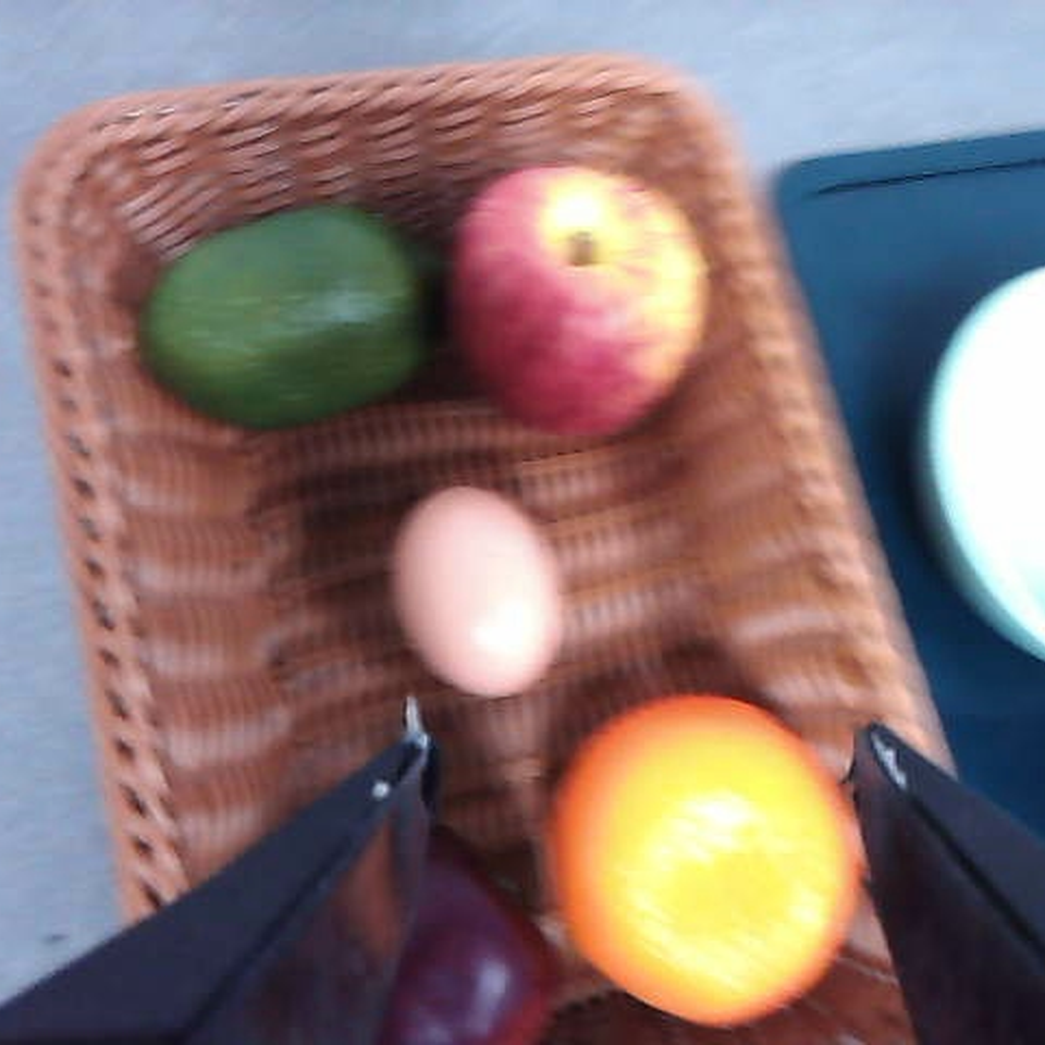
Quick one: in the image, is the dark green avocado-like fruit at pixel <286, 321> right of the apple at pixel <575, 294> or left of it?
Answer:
left
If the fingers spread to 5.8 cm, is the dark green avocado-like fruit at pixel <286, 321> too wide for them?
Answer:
yes
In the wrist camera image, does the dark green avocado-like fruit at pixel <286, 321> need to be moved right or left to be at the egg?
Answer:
right
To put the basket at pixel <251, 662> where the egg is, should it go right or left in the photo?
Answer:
right
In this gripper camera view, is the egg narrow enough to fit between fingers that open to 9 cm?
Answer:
yes
